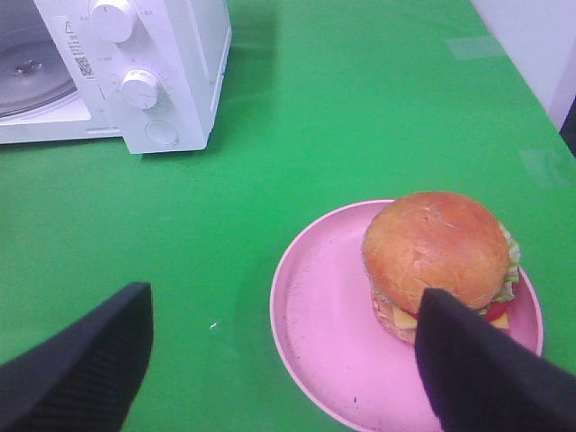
1. Roughly how far is pixel column 167, row 302 from pixel column 449, row 239 in the actual scene? Roughly is fine.
10 inches
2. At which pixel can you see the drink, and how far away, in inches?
I can't tell, because I don't see any drink.
3. Locate a pink plate with one point.
column 328, row 342
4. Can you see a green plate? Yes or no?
No
